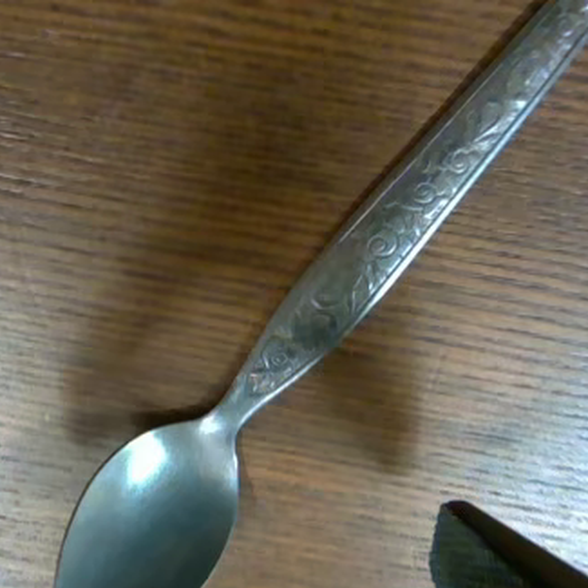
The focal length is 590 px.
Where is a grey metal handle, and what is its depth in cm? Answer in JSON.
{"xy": [350, 277], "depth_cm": 9.2}
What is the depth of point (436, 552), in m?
0.097
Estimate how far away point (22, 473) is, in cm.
11.5
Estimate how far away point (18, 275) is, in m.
0.099
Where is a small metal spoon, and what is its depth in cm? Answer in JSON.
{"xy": [149, 531], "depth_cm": 10.2}
